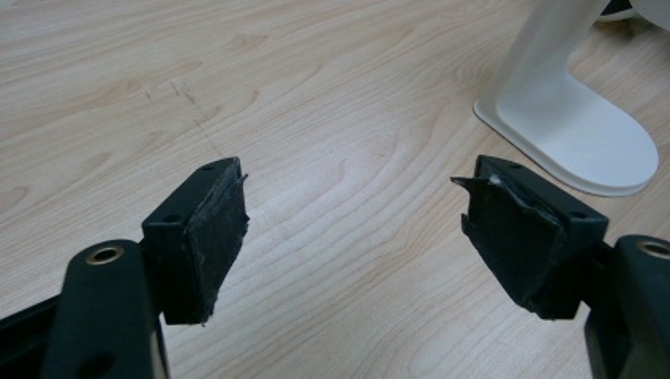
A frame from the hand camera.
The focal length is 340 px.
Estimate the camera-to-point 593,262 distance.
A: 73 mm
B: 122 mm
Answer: A
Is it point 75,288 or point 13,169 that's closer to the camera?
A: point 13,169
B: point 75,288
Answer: B
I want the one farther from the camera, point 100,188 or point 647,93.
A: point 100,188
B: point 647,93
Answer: B
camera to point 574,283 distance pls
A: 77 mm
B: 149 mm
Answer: A
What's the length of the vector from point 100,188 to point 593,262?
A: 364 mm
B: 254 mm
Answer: B
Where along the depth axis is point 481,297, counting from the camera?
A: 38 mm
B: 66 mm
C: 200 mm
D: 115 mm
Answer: C
